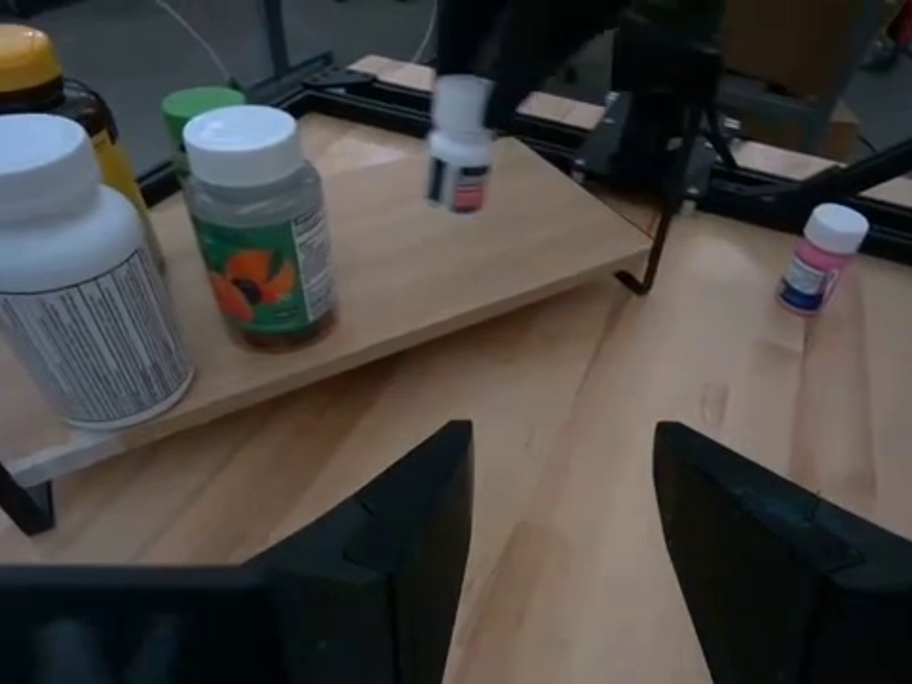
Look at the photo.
What's the small pink bottle at [836, 228]'s width?
I'd put it at 3.4 cm.
Does a 10 cm opening suffice to grasp the white cap at [240, 139] across its width?
Yes
Actual length of the small pink bottle at [836, 228], please.
It comes to about 8.4 cm.
Tell me which of the white bottle at [46, 244] and the white cap at [240, 139] sits nearer to the lens.
That's the white bottle.
